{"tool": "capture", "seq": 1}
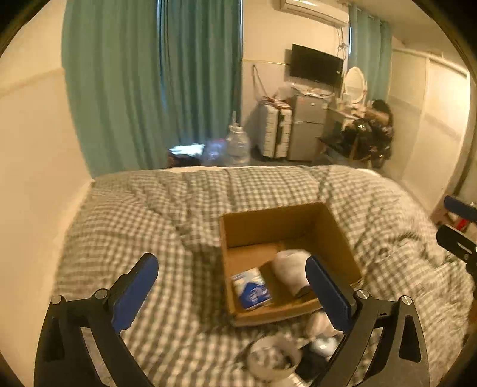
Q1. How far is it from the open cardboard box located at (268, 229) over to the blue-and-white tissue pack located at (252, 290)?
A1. 135 mm.

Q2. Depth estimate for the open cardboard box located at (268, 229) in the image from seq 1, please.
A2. 378 mm.

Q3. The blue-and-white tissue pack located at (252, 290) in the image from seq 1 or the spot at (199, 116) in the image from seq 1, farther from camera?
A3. The spot at (199, 116) in the image from seq 1.

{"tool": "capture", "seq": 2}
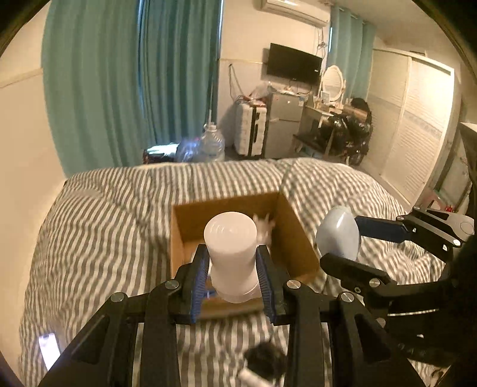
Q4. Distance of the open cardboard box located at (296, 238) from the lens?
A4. 311 mm.

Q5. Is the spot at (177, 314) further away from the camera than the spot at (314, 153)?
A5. No.

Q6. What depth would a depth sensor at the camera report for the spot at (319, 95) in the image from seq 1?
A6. 1713 mm.

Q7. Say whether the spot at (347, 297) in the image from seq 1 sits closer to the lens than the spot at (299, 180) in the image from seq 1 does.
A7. Yes.

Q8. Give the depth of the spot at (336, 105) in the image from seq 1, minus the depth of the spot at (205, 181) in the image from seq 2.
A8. 1203 mm.

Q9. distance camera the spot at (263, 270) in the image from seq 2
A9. 93 mm.

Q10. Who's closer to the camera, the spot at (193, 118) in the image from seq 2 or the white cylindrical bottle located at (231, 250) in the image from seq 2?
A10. The white cylindrical bottle located at (231, 250) in the image from seq 2.

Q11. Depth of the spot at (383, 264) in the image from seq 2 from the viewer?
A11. 232 mm.

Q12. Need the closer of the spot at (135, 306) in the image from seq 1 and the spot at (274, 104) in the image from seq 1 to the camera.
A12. The spot at (135, 306) in the image from seq 1.

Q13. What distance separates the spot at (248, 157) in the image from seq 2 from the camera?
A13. 2127 mm.

